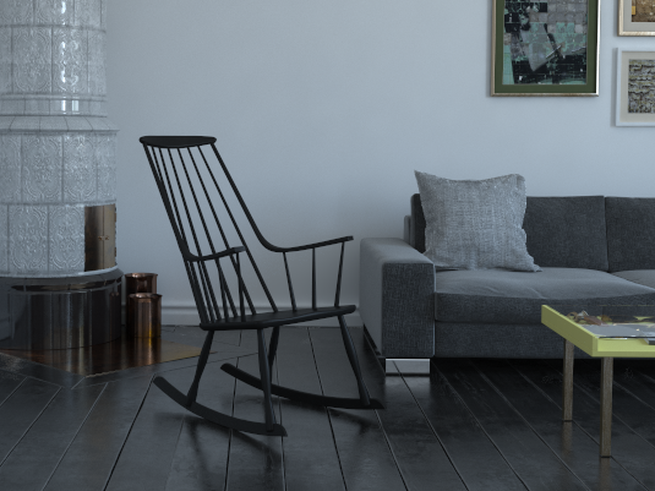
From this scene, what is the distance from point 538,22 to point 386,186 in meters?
1.16

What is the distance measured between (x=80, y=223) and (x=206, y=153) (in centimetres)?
88

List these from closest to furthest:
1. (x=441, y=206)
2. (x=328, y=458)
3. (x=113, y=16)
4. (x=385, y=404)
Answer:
(x=328, y=458) < (x=385, y=404) < (x=441, y=206) < (x=113, y=16)

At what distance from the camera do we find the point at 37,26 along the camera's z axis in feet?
16.0

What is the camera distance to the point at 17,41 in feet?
16.0

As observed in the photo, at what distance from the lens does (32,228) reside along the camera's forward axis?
16.1 ft

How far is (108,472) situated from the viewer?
10.6 ft

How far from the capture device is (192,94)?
18.3ft

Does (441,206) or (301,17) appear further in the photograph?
(301,17)

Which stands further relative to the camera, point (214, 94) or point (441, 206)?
point (214, 94)

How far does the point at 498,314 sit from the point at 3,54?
2.54 metres

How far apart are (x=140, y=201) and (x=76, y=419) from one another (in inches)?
78.6

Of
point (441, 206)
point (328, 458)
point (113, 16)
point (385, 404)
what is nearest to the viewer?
point (328, 458)

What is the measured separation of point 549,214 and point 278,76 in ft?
5.04

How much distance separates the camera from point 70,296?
196 inches

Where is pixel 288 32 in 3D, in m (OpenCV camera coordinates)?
(-0.20, -1.11, 5.56)

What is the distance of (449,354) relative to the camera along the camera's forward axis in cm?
461

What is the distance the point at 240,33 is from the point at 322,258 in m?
1.26

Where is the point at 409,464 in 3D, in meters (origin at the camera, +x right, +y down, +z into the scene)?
(0.25, 0.67, 3.39)

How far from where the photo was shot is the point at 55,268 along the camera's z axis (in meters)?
4.96

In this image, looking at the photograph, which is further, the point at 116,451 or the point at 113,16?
the point at 113,16

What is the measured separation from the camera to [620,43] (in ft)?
18.6

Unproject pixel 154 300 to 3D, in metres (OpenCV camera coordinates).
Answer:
(-0.85, 0.27, 5.30)
